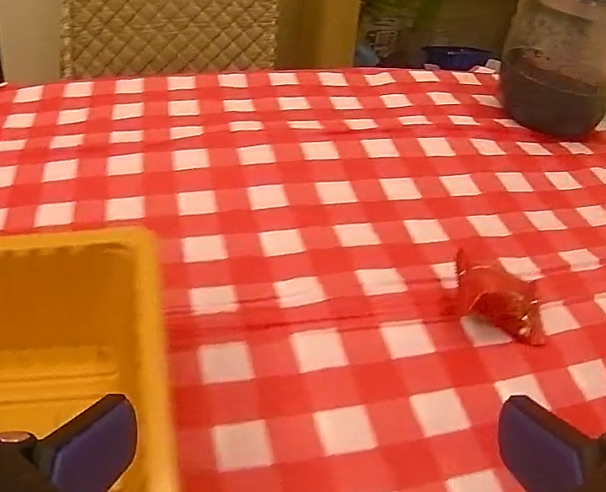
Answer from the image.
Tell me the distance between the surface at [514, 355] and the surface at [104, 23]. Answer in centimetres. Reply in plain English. About 102.9cm, straight-line.
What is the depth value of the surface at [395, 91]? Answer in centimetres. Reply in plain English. The surface at [395, 91] sits about 65.4cm away.
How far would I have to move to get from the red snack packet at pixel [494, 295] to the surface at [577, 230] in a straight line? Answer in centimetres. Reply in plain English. 16.4cm or so.
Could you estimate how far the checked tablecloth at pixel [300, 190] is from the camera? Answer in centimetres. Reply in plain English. I'd say 49.3cm.
